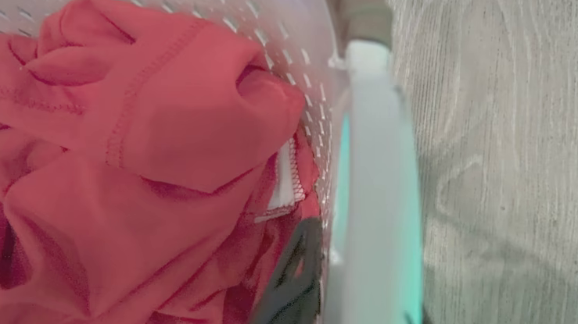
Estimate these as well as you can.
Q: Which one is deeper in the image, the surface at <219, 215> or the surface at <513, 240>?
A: the surface at <513, 240>
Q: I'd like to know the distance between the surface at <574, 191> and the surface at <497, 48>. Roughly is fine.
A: approximately 98 mm
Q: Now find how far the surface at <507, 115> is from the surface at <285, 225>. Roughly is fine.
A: approximately 151 mm
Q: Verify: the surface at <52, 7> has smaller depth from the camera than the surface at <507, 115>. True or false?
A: true
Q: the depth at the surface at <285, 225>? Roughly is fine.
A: approximately 170 mm
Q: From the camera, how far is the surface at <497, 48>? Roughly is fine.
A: approximately 226 mm
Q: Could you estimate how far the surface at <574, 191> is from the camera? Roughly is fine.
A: approximately 204 mm
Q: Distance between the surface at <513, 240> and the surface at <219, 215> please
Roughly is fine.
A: approximately 164 mm
